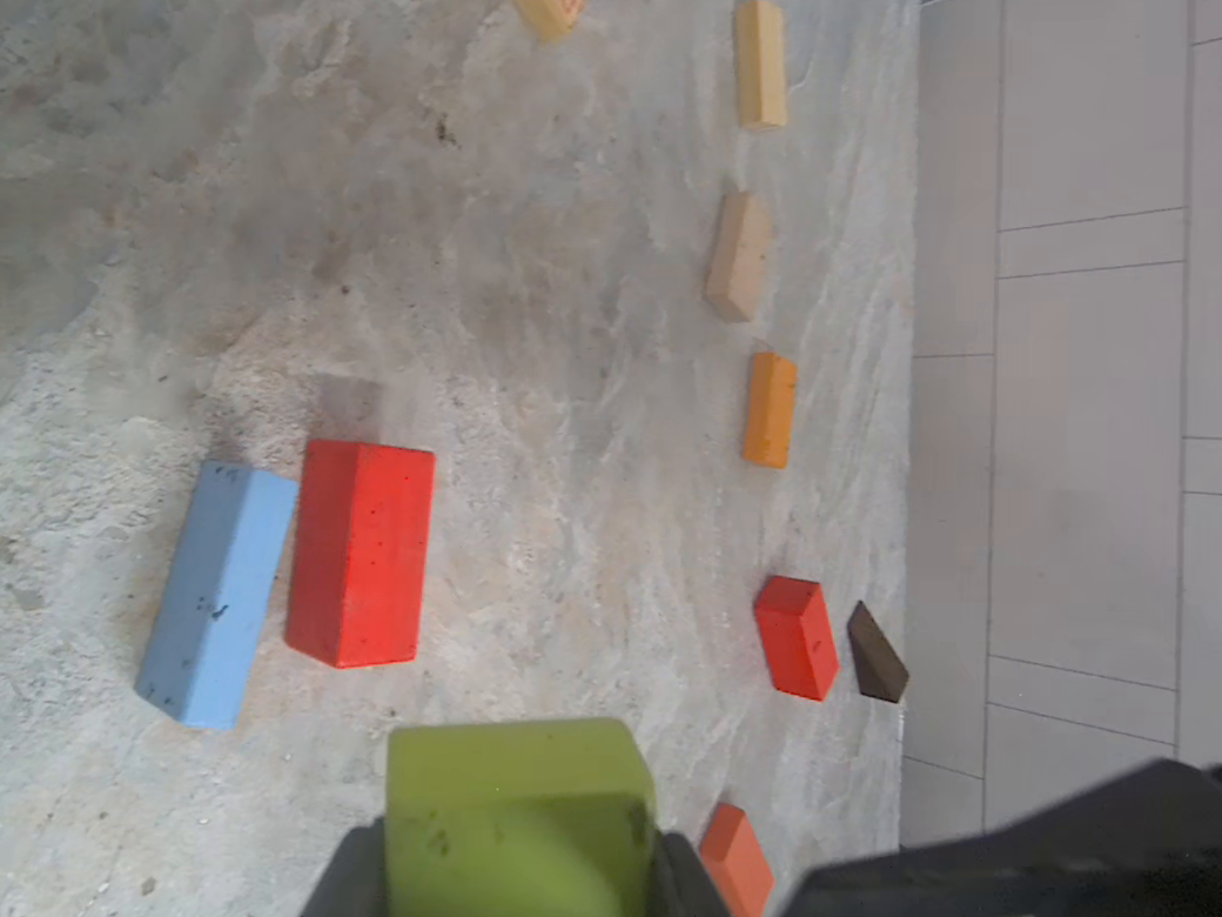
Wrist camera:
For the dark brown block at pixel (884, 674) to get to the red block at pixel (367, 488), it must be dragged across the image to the left.
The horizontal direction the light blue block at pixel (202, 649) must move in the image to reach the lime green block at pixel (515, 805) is right.
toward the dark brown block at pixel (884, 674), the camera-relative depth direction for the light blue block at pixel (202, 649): farther
